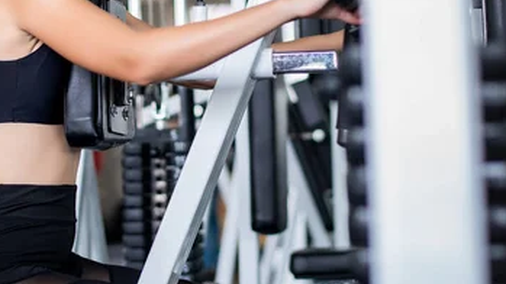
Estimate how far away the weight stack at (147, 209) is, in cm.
255.7
